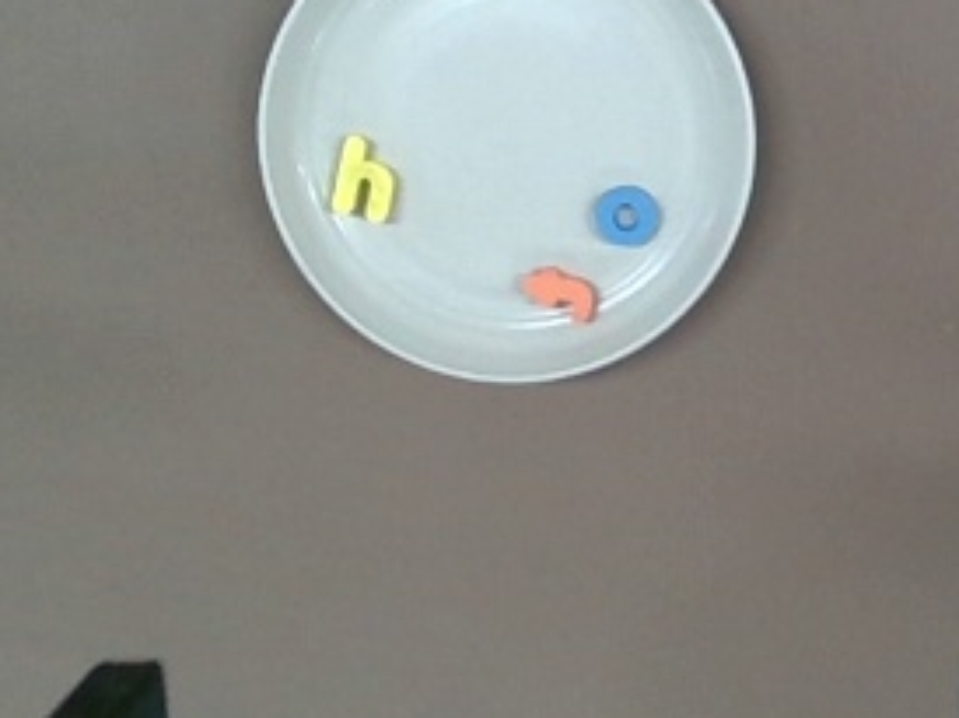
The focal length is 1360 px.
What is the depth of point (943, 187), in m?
0.56
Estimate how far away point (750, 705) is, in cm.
61.0
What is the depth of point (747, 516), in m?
0.59
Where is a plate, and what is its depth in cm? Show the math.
Position in the image: (505, 96)
Edges: (260, 136), (754, 136)
Apparent size = 754 - 260 = 494 px
True size ~ 19.9 cm
Distance = focal length * true size / apparent size = 1360 * 19.9 / 494 = 54.8 cm
